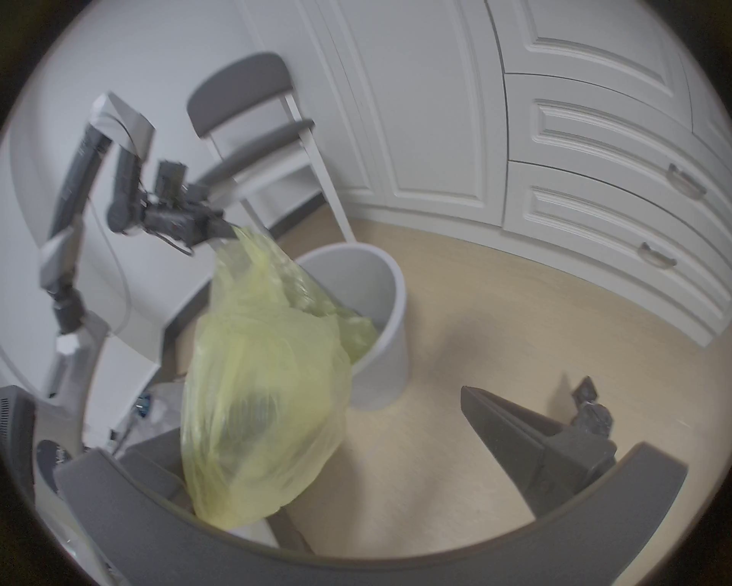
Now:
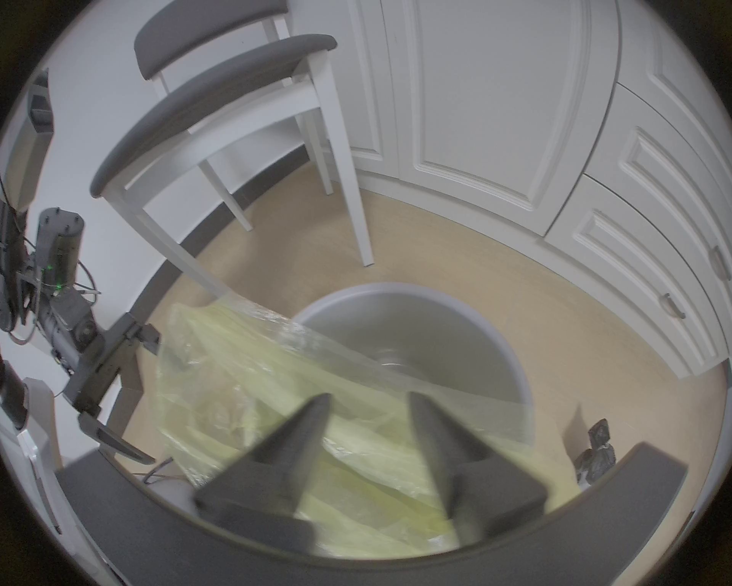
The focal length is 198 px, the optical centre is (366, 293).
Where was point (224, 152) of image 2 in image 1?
[260, 196]
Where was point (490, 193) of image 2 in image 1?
[450, 201]
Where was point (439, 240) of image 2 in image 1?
[419, 248]
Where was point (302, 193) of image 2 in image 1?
[321, 227]
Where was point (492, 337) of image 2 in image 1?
[385, 258]
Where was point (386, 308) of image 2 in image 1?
[337, 260]
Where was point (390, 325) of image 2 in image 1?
[344, 274]
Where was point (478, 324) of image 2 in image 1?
[378, 254]
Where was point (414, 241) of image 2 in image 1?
[400, 250]
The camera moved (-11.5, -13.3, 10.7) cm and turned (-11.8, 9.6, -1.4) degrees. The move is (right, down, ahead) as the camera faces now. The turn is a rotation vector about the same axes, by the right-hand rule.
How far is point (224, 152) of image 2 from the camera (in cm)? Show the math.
Same point in image 1: (260, 196)
Lens distortion: too large to triangulate
Depth by eye ≈ 54.6 cm
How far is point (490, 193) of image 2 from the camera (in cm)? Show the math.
Same point in image 1: (450, 201)
Lens distortion: too large to triangulate
Depth by eye ≈ 37.0 cm
